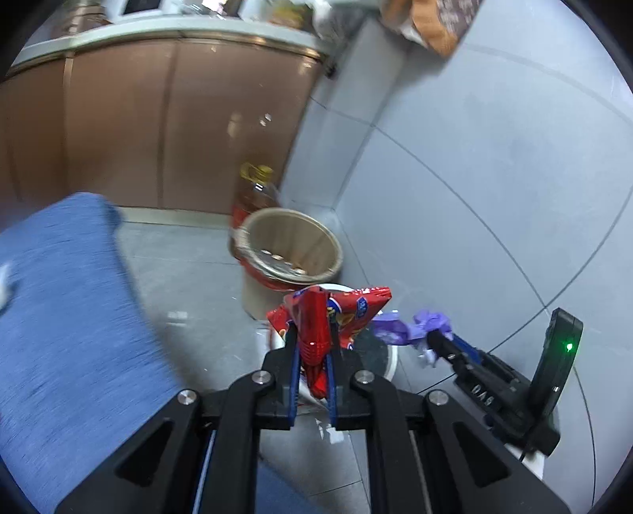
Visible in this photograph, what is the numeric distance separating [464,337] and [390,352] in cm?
16.3

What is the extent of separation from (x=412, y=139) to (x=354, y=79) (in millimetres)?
222

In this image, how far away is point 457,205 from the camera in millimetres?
344

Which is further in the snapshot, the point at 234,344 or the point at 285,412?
the point at 234,344

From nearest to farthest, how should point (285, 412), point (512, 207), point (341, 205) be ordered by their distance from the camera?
point (285, 412)
point (512, 207)
point (341, 205)

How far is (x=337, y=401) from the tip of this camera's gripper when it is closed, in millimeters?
64

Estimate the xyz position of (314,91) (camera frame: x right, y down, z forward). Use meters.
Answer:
(0.004, -0.533, 0.604)

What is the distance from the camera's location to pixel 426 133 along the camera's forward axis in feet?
1.322

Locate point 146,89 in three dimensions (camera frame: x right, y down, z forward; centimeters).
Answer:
(-50.9, -53.9, 45.7)

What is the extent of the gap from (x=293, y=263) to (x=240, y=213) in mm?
250

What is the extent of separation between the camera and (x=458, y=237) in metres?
0.345

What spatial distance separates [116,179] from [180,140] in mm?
316

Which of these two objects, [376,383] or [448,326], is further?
[448,326]

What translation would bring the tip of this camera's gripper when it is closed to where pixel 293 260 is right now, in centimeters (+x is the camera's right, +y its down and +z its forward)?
(-6.7, -5.2, 68.5)

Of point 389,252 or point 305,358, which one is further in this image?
point 389,252

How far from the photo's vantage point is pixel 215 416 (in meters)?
0.061

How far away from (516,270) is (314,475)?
626 millimetres

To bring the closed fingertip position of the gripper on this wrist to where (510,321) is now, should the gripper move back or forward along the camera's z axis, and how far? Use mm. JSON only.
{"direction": "forward", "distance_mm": 113}

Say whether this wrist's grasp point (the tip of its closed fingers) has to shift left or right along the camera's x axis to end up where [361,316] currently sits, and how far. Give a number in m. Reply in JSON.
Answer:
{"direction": "right", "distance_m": 0.025}

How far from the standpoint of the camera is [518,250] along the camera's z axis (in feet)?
0.789

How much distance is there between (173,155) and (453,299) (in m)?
0.878

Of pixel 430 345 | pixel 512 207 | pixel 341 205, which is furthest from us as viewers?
pixel 341 205

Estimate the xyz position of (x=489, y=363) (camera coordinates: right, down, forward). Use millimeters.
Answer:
(190, 105, 196)

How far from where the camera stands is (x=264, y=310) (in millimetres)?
674

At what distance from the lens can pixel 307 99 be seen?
0.630 meters

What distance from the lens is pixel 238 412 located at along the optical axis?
2.26 inches

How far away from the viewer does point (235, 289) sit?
78.7 cm
